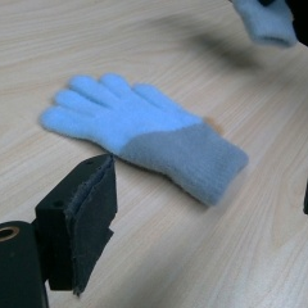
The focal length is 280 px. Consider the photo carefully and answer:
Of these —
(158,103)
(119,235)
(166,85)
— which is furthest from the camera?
(166,85)

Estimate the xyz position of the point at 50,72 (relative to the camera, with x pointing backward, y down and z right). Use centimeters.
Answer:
(-21.7, -6.1, -7.6)

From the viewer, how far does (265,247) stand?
0.507ft

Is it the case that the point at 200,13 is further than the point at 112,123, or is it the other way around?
the point at 200,13

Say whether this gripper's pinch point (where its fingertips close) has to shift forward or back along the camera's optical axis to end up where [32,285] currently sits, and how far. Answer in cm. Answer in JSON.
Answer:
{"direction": "back", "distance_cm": 5.8}

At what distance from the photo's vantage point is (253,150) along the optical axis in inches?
8.26

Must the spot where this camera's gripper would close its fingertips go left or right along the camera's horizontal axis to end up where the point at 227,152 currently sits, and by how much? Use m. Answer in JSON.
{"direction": "right", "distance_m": 0.025}

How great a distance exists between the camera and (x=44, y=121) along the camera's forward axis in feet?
0.585

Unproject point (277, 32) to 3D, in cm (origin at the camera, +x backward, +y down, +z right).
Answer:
(-23.9, -11.0, 11.2)

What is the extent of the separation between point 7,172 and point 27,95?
0.210 feet

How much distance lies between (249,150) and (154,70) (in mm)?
113

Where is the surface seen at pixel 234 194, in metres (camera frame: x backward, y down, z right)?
(-0.177, 0.026, 0.052)

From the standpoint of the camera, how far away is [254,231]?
16.0 centimetres

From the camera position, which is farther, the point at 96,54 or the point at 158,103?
the point at 96,54

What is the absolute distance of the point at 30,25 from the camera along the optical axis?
0.830ft

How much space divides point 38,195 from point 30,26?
173 mm

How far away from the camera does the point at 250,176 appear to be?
0.626 feet

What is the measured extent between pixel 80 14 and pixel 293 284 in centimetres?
29.6

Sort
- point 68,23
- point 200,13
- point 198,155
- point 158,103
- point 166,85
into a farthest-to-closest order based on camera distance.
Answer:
1. point 200,13
2. point 68,23
3. point 166,85
4. point 158,103
5. point 198,155

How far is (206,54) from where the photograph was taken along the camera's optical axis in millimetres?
300

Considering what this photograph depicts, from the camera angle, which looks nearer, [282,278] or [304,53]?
[282,278]

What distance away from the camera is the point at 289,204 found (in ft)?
0.591

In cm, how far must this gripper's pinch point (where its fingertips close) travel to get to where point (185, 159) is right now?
5.1

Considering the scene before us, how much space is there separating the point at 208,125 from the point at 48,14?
191mm

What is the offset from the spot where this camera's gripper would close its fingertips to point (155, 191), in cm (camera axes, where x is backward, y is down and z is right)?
(-5.5, 1.6, -2.2)

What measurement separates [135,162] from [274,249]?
0.095 metres

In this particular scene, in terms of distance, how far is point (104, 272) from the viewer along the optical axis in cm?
13.0
